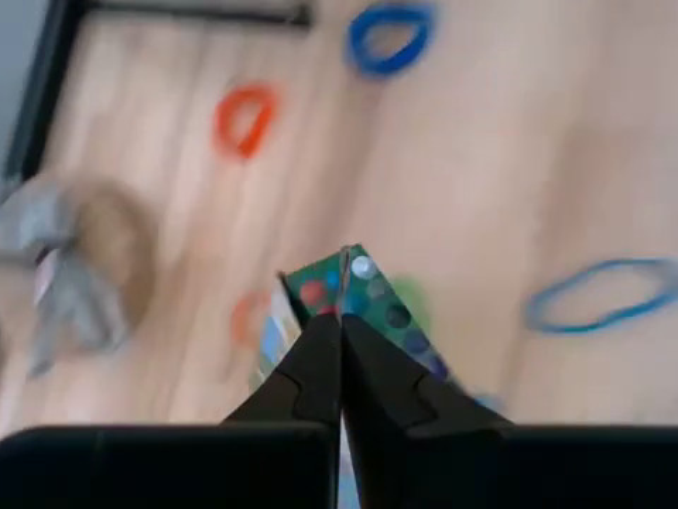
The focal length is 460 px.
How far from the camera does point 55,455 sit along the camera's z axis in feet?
0.108

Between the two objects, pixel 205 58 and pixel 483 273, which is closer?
pixel 483 273

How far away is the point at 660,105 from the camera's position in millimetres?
271

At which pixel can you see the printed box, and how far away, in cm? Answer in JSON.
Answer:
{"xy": [335, 283], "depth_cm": 12.6}

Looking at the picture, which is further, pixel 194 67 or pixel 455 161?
pixel 194 67

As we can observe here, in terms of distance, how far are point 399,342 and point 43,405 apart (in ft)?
1.167

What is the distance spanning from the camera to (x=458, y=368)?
0.918ft

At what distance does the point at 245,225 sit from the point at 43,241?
5.33 inches

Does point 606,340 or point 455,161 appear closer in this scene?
point 606,340

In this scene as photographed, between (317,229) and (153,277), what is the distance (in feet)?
0.427

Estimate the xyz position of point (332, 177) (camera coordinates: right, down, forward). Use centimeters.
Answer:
(-0.5, -5.2, 31.0)

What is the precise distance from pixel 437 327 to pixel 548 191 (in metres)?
0.103

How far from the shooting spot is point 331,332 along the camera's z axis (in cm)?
9.4

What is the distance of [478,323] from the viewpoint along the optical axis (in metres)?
0.280

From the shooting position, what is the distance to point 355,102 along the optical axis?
31.2 centimetres

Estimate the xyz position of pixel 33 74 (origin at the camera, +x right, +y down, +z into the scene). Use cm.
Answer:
(-25.5, -15.1, 35.9)

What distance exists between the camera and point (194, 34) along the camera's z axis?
1.139 ft

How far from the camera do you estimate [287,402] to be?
6.4 cm
